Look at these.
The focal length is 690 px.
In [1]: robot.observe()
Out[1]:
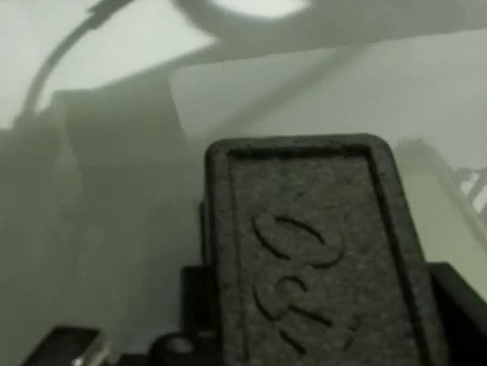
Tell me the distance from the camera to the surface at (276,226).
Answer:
Roughly 16.6 centimetres
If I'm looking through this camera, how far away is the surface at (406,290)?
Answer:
Roughly 15.3 centimetres
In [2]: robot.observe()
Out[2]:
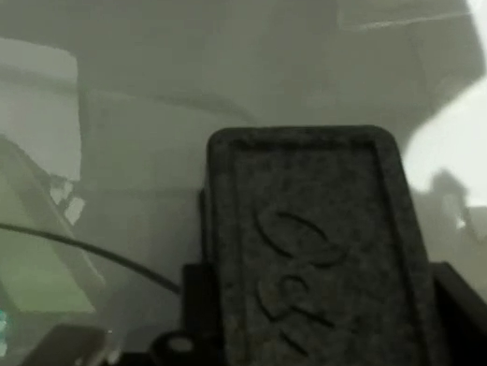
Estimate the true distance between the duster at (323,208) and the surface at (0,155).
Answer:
Roughly 10.0 centimetres
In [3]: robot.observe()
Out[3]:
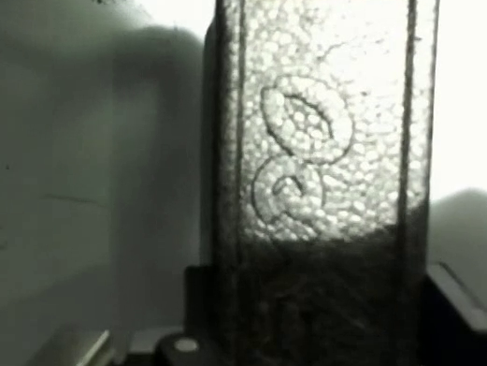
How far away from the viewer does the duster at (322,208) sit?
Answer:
Roughly 15.8 centimetres
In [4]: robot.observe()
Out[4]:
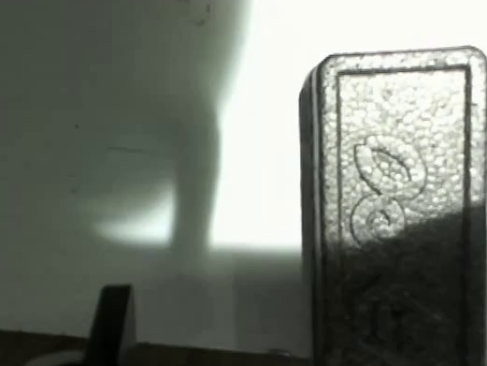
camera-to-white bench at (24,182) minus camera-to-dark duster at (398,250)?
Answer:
Roughly 4.3 centimetres
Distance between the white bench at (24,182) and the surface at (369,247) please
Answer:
Roughly 13.0 centimetres
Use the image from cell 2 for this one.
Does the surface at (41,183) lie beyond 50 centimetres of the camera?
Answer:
No
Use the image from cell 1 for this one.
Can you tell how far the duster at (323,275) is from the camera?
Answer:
Roughly 15.7 centimetres
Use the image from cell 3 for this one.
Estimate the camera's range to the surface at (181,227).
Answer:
Roughly 19.6 centimetres
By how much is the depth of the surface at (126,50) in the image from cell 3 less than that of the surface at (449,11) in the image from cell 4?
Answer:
4.1 centimetres
